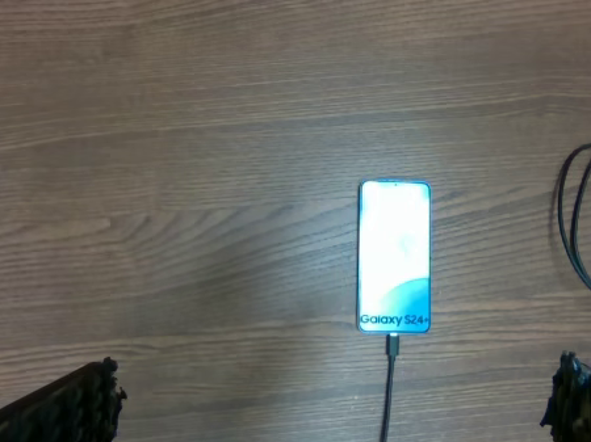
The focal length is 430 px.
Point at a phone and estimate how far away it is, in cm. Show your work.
Pixel: (394, 201)
Edge pixels: (394, 180), (394, 332)
Span in the image = 332 - 180 = 152 px
True span: about 15.8 cm
Depth = focal length * true span / span in the image = 430 * 15.8 / 152 = 44.7 cm
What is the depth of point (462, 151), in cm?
46.9
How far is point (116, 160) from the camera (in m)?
0.443
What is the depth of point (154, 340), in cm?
42.7
